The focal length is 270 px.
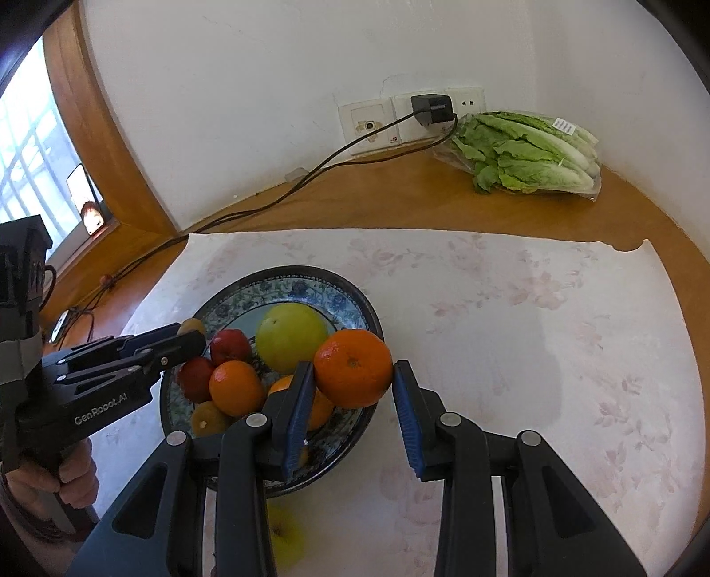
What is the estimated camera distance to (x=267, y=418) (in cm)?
7.8

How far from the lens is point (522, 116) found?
0.25 meters

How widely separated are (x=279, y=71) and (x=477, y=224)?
0.35 meters

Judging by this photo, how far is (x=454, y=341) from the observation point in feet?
0.55

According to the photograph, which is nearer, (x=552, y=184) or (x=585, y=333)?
(x=585, y=333)

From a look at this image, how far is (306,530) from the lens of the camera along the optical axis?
110 millimetres

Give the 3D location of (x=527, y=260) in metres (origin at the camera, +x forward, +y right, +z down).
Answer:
(0.193, 0.142, -0.032)

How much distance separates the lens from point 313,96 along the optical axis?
12.86 inches

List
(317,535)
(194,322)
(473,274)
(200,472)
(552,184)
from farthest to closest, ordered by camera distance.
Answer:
(552,184) > (473,274) > (194,322) > (317,535) > (200,472)

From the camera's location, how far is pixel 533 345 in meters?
0.15

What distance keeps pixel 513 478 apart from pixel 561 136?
1.201 feet

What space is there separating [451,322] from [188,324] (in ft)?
0.61

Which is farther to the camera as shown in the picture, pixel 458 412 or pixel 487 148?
pixel 487 148

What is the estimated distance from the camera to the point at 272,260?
0.27 m

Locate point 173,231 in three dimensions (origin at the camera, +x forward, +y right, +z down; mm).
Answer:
(403, -321, -121)

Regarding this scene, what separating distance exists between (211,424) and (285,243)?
0.20m

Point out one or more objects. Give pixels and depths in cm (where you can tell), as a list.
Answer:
- green apple (290, 337): 14.7 cm
- small brown fruit (191, 326): 17.3 cm
- yellow-green apple (284, 537)
- orange (353, 359): 11.0 cm

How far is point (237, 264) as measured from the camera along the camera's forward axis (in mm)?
285
